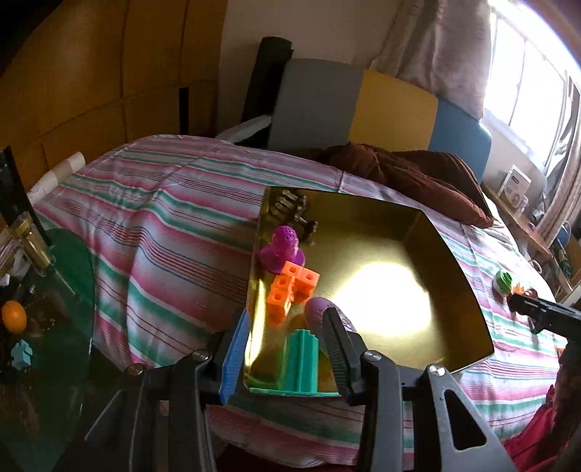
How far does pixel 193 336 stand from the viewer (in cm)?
20.1

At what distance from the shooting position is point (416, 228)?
13.70 inches

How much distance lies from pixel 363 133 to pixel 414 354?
0.952 metres

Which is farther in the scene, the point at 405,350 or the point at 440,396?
the point at 405,350

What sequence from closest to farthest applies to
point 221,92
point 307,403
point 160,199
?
point 307,403, point 160,199, point 221,92

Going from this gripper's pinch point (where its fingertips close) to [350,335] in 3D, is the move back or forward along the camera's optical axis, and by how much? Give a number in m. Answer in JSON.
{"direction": "back", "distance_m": 0.039}

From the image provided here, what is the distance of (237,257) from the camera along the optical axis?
28.6 cm

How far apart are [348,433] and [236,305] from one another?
0.178 metres

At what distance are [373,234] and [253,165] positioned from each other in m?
0.306

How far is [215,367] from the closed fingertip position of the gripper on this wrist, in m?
0.064

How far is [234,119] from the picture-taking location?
4.106 feet

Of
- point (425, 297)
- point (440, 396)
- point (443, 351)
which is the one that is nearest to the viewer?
point (440, 396)

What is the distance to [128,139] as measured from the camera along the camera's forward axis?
69.1 cm

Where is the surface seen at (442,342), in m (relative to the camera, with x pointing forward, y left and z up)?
(0.223, -0.205, -0.117)

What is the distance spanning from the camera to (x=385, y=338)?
0.227m

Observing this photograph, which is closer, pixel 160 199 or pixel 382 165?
pixel 160 199

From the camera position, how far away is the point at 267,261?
26.4cm

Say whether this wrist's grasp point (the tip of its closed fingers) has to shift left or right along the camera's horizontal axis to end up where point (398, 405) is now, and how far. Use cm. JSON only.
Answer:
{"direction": "right", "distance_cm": 3.4}

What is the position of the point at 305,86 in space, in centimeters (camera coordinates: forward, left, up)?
(82.8, -9.3, 77.8)

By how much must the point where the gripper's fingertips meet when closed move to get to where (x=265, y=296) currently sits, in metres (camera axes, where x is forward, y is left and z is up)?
(0.119, 0.023, -0.013)

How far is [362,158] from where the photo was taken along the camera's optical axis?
1.634 ft

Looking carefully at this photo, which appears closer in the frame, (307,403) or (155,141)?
(307,403)

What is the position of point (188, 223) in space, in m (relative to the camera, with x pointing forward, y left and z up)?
(0.320, 0.149, 0.046)

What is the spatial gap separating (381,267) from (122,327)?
34.7 centimetres

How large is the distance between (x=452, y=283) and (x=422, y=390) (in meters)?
0.271

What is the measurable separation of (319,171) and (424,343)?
0.419m

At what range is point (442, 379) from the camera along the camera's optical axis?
57 mm
